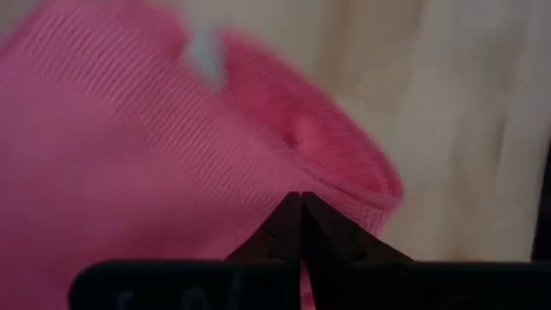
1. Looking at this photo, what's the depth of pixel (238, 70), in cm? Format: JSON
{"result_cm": 11.5}
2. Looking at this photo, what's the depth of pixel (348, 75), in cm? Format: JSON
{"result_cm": 13.7}
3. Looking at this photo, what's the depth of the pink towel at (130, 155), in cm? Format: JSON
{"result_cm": 10.5}
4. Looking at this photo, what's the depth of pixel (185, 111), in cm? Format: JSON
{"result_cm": 11.0}
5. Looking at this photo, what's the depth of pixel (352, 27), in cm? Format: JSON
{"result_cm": 13.7}
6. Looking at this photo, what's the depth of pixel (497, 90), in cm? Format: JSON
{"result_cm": 18.3}
